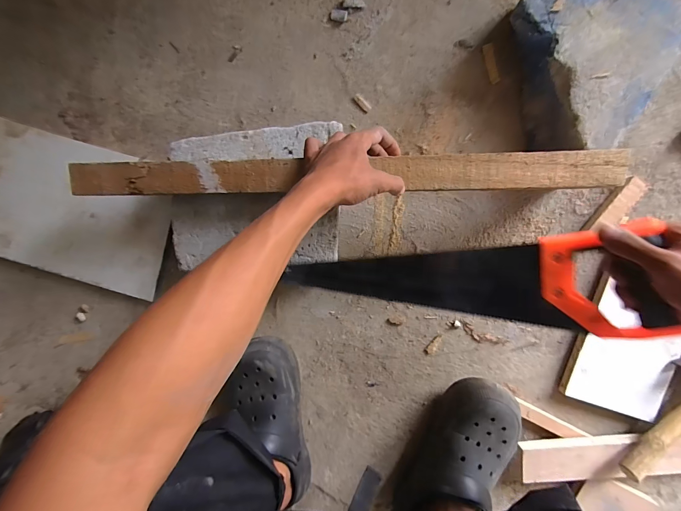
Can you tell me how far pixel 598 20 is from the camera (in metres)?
0.393

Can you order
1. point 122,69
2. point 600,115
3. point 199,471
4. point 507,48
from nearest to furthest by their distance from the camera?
point 199,471, point 600,115, point 507,48, point 122,69

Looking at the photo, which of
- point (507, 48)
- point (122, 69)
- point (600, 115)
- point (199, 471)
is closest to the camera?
point (199, 471)

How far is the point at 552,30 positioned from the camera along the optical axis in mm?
398

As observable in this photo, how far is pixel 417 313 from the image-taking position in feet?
1.676

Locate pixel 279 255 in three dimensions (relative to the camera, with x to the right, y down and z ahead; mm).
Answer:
(-50, 0, 258)

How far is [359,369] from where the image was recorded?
523mm

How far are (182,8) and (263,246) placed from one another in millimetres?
505

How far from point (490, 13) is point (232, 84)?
1.349 ft

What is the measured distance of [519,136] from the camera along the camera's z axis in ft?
1.561

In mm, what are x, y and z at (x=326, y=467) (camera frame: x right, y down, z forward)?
(-24, 361, 539)

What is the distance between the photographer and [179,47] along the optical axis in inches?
20.23

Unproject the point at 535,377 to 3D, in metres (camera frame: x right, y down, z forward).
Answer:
(0.313, 0.195, 0.508)

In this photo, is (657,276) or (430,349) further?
(430,349)

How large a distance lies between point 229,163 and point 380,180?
197mm

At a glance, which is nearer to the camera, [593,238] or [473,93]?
[593,238]

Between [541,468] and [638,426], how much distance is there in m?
0.171

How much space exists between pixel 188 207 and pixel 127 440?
0.347m

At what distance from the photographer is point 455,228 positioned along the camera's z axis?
497 mm

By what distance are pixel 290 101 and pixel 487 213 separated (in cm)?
35.8

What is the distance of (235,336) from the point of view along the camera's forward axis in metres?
0.221

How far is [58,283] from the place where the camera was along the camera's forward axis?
1.758 ft

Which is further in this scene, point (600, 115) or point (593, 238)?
point (600, 115)
